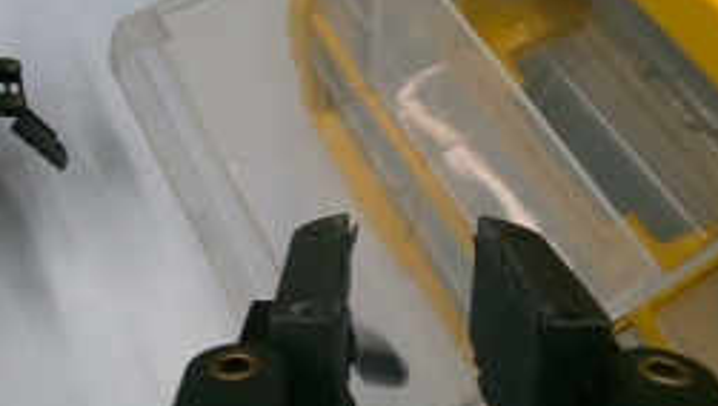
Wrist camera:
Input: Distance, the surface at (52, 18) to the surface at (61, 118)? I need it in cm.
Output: Around 10.2 cm.
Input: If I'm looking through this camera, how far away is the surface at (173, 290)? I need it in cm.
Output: About 42.1 cm from the camera.
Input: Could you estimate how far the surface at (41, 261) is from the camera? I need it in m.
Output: Depth: 0.427 m.
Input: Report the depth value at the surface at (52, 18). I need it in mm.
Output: About 519 mm.
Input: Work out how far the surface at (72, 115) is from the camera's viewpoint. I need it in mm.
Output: Roughly 479 mm from the viewpoint.
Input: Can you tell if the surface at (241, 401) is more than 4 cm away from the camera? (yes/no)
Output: Yes.
